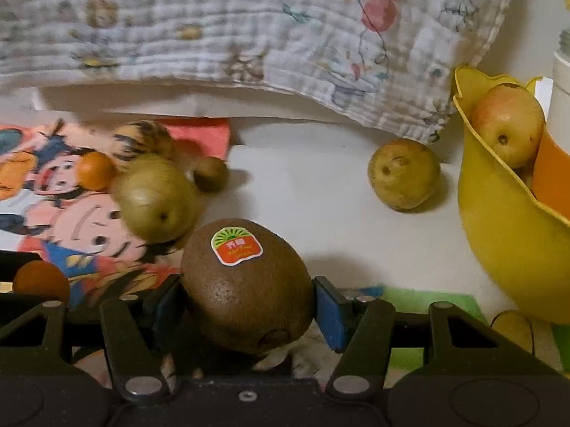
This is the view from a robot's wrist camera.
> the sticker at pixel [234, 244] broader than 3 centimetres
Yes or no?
no
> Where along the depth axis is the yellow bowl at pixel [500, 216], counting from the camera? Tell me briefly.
Approximately 15.6 centimetres.
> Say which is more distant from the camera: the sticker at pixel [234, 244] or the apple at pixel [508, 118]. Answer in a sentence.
That would be the apple.
